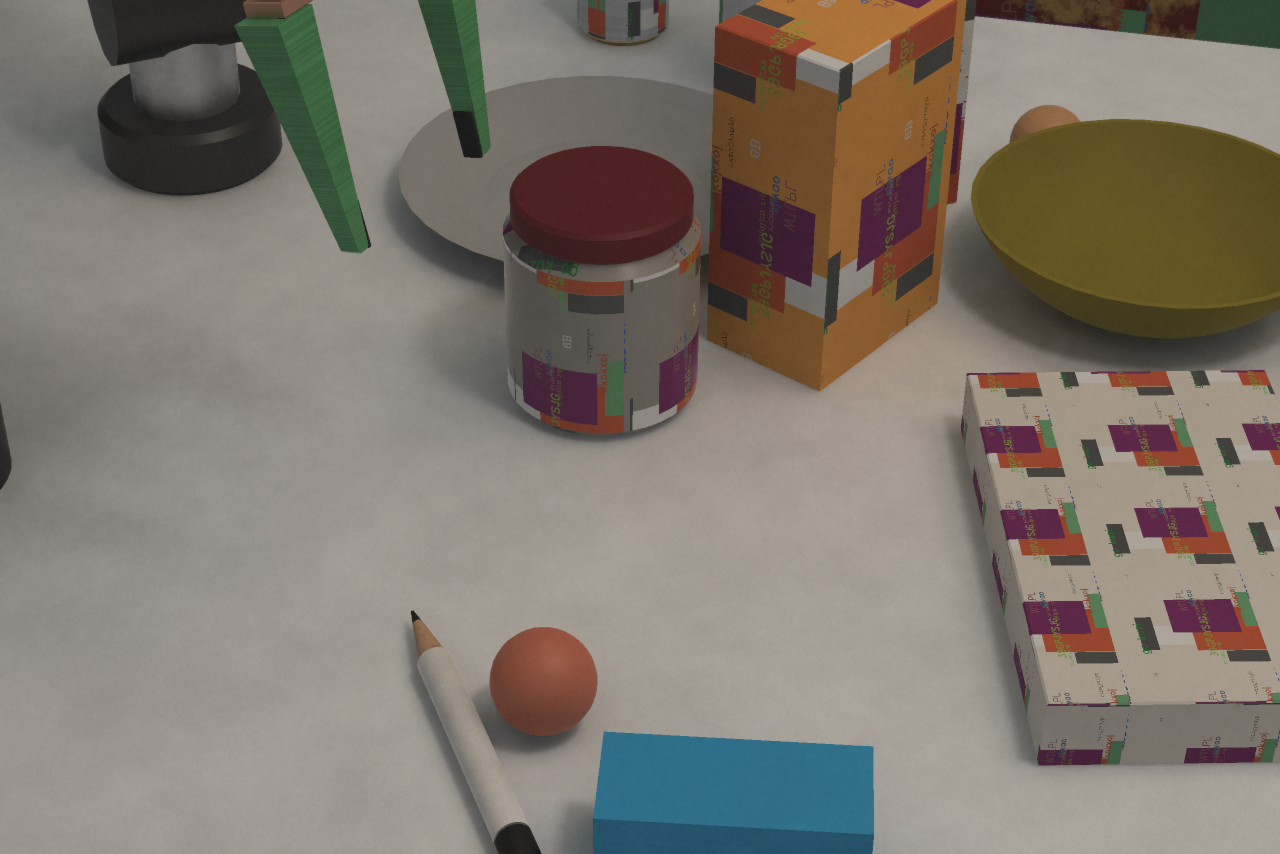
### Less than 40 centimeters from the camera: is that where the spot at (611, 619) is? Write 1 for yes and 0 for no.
0

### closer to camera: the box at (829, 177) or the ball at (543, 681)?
The ball

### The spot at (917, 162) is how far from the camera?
105 centimeters

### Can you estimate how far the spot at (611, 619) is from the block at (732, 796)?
15 centimeters

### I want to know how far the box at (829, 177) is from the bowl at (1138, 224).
24 centimeters

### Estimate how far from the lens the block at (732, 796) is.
80 centimeters

